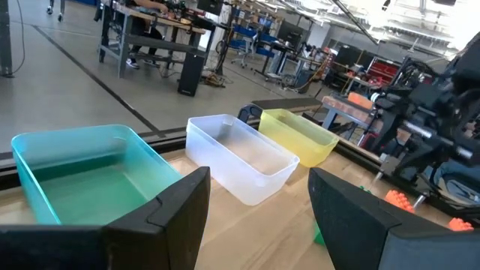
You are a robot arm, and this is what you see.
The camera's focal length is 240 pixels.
The teal bin near x=94, y=172 is to the right of the end effector, true?

no

How far ahead of the fingertips, in the direction they point, is the teal bin near x=94, y=172? Tell me briefly.

The teal bin near x=94, y=172: 19.5 centimetres.

